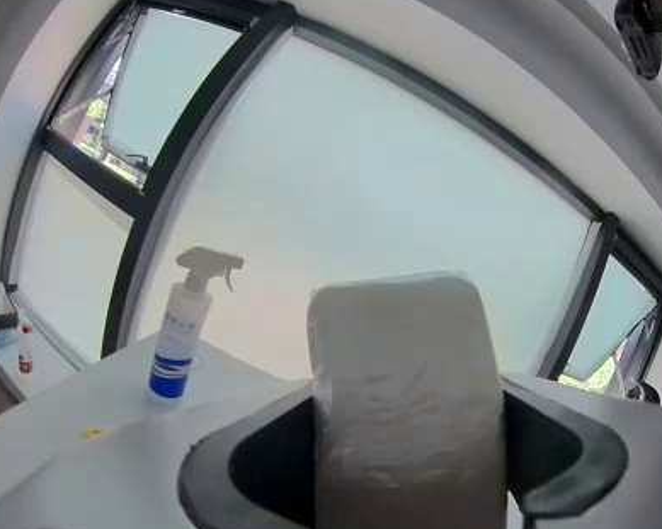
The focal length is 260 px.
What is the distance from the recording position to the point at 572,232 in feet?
2.65

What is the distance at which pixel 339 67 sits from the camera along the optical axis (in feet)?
2.82

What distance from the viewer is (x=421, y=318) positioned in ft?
0.26

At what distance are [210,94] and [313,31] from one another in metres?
0.44

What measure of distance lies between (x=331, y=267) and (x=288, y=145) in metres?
0.47

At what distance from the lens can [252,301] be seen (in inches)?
37.11

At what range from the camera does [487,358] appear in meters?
0.07

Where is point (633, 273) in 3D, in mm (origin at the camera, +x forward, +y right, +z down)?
(740, 1546, 71)

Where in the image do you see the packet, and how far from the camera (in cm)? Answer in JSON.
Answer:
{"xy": [399, 376], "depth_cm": 7.6}

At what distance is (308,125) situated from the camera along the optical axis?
88.5 centimetres

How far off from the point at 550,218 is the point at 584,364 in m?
1.03

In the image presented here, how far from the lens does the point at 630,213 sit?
0.58 meters

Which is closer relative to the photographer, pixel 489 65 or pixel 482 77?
pixel 489 65

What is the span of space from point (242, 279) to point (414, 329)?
92.7 centimetres

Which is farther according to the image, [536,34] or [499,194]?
[499,194]

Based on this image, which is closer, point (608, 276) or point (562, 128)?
point (562, 128)

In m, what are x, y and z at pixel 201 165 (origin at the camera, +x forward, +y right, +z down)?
(0.914, -0.489, -0.350)

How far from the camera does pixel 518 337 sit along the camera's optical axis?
0.86m
